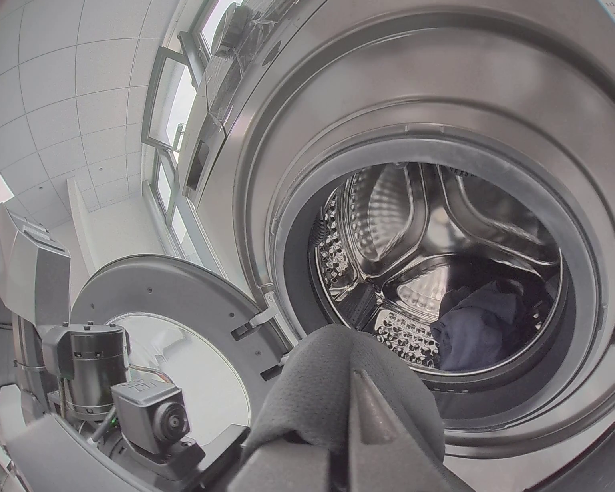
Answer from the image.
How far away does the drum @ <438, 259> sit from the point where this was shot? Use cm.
37.8 cm
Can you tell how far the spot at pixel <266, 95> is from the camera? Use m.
0.154 m
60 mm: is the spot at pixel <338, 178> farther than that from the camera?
yep
